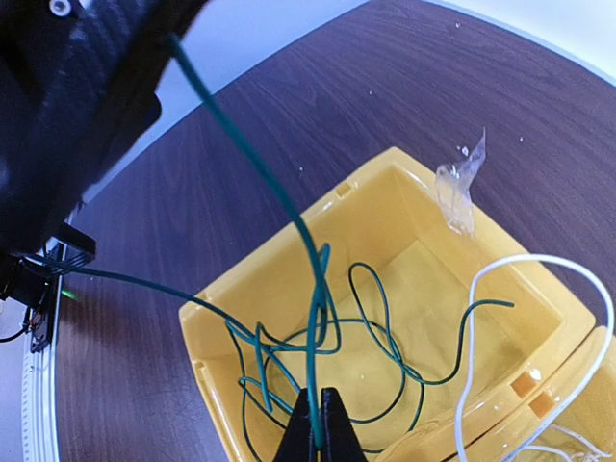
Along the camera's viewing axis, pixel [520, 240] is 0.18 meters out.
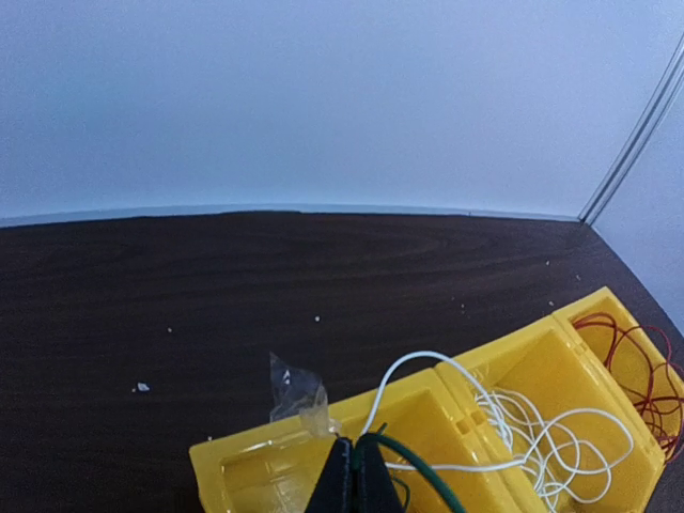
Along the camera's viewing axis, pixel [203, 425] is 0.19 meters out.
